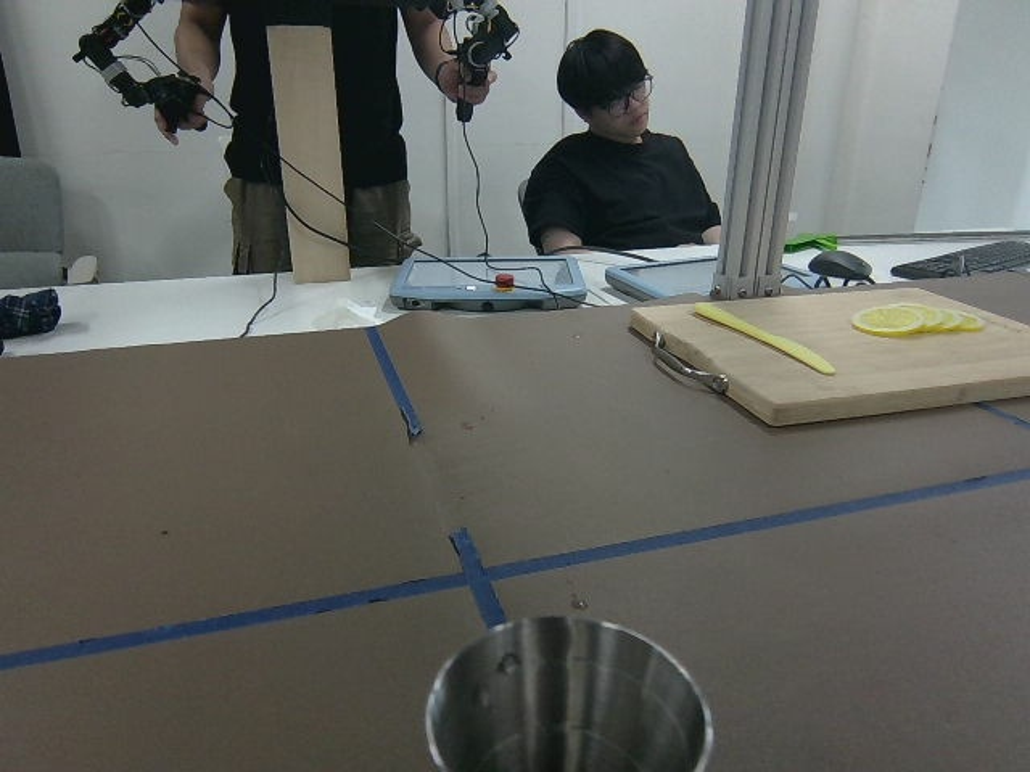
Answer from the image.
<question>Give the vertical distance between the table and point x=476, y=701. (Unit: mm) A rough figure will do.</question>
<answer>approx. 106mm</answer>
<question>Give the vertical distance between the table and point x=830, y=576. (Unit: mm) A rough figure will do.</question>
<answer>approx. 0mm</answer>
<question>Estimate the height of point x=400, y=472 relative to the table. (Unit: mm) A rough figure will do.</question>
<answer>approx. 0mm</answer>
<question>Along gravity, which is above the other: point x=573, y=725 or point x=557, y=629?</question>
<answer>point x=557, y=629</answer>
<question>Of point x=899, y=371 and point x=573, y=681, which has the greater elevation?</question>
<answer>point x=573, y=681</answer>
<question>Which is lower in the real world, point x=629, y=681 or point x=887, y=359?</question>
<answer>point x=887, y=359</answer>
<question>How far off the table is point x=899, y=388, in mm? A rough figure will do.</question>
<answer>approx. 18mm</answer>
